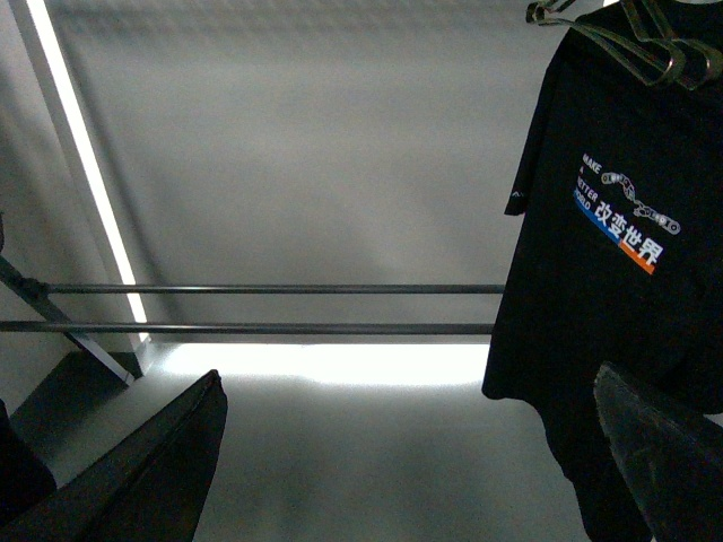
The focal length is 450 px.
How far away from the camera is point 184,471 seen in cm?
8.2

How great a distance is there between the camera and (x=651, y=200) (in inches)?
20.26

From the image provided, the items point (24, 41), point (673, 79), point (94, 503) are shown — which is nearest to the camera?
point (94, 503)

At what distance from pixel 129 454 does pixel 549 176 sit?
70.4cm

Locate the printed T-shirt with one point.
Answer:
(610,282)

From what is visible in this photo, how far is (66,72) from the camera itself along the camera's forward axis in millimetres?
1540

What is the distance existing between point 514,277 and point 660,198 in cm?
28.1

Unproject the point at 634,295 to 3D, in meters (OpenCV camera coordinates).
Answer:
(0.332, 0.023, 0.545)

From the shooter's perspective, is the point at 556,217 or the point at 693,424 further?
the point at 556,217

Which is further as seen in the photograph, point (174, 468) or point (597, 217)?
point (597, 217)

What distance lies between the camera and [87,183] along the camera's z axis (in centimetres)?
168.5

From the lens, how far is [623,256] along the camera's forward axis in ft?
1.88

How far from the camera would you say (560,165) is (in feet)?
2.15

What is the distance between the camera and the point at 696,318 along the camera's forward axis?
0.46 meters

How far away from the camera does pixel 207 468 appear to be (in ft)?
0.30

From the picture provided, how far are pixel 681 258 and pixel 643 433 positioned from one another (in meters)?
0.50

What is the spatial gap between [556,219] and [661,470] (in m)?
0.66

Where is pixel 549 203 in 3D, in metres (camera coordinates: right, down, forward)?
(0.285, -0.111, 0.682)
